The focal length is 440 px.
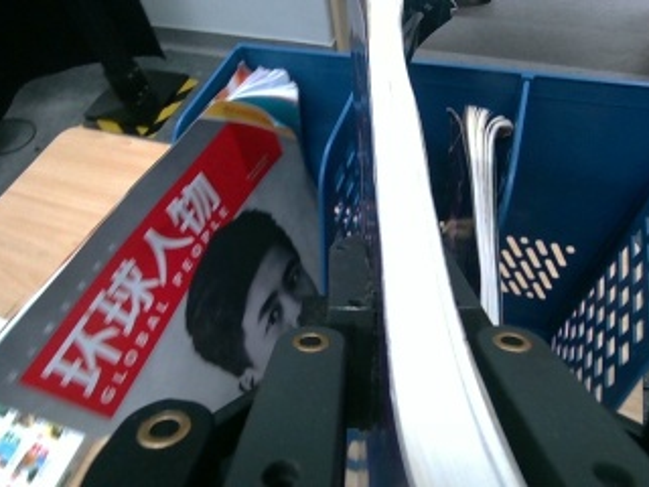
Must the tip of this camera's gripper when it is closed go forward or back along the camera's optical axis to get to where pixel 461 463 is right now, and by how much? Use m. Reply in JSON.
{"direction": "back", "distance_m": 0.062}

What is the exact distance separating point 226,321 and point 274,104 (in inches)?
5.30

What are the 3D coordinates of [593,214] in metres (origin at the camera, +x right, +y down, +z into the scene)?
(0.173, -0.019, 0.274)

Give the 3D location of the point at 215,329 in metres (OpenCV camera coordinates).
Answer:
(-0.066, 0.052, 0.272)

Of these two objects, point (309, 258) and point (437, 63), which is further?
point (309, 258)

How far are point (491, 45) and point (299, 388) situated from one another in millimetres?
1826

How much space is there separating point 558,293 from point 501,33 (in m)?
1.600

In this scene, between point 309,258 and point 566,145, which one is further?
point 309,258

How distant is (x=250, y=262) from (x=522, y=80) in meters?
0.192

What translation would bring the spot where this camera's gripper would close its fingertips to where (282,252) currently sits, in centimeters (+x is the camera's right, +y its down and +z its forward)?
(-4.4, 0.0, 20.9)

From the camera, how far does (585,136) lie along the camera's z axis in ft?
0.757

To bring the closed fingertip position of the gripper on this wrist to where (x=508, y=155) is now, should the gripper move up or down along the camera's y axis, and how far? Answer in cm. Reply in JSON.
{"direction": "up", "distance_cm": 4.9}

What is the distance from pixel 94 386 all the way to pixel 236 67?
0.611 ft

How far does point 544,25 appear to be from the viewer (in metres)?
1.626

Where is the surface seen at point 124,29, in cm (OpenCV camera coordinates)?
(-68.4, -73.7, 153.8)

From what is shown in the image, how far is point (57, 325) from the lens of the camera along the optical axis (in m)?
0.199

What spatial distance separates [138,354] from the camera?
0.757ft

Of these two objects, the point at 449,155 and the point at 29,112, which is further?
the point at 29,112

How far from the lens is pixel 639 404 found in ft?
1.206

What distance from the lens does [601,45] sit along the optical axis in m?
1.519

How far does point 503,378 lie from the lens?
61 mm

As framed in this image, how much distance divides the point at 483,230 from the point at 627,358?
0.397ft

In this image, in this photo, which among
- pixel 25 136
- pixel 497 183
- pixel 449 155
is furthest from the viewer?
pixel 25 136

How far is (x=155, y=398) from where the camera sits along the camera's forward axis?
0.239 metres

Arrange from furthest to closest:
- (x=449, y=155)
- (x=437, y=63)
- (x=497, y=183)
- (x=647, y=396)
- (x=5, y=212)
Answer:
(x=647, y=396) → (x=5, y=212) → (x=449, y=155) → (x=437, y=63) → (x=497, y=183)

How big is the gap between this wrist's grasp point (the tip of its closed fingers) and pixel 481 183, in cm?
10.9

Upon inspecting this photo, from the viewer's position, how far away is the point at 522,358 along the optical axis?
66mm
